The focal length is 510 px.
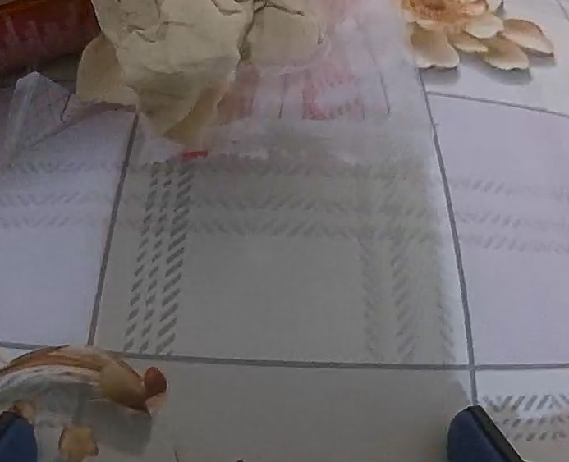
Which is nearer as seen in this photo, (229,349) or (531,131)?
(229,349)

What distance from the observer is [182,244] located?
11.1 cm

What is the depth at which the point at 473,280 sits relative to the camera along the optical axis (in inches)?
4.38

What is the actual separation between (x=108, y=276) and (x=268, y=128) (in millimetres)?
56

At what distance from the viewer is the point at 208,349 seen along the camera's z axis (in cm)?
9.9

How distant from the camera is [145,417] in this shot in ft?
0.297

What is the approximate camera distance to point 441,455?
0.091m

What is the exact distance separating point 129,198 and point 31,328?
0.038 m

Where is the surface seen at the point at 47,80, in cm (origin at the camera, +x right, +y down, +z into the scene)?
(-7.0, -4.7, 13.6)

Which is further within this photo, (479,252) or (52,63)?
(52,63)

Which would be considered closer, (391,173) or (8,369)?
(8,369)

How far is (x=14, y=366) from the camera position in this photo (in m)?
0.093

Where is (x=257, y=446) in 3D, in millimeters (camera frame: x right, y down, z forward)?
(-5, 41, 89)

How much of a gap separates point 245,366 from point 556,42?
170 mm

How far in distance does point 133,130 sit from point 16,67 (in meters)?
0.048

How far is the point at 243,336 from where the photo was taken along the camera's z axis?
10.1cm

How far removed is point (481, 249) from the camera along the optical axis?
0.380ft
